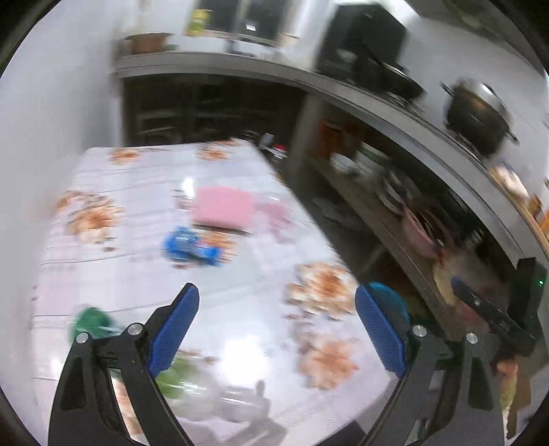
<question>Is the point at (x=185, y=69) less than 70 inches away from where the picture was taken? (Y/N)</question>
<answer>Y</answer>
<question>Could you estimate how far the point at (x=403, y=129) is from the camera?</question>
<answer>Somewhere near 19.8 inches.</answer>
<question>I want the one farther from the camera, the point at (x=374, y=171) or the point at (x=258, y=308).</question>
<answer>My answer is the point at (x=374, y=171).</answer>
